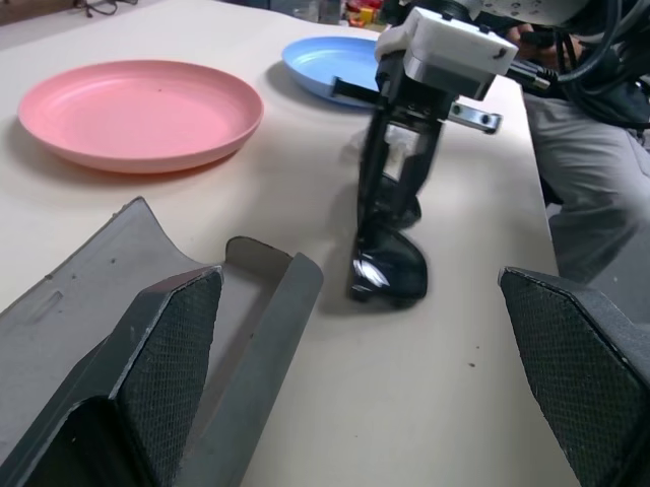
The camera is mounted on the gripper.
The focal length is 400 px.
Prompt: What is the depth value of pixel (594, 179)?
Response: 86.6 cm

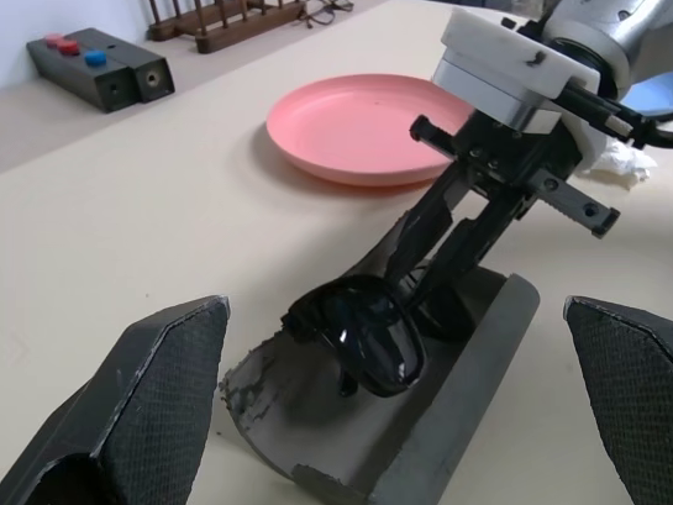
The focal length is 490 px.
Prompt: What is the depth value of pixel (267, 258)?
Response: 32.5 cm

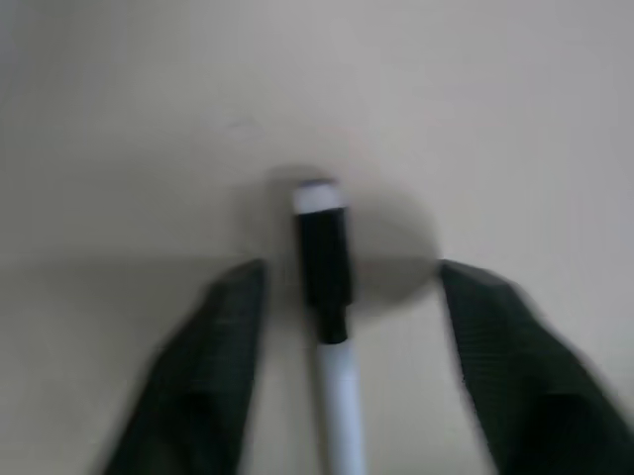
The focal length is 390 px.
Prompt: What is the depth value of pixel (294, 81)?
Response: 9.4 cm

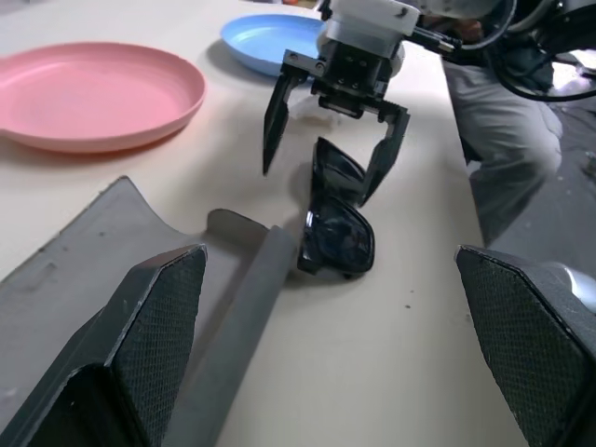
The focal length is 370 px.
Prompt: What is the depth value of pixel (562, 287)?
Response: 7.0 cm

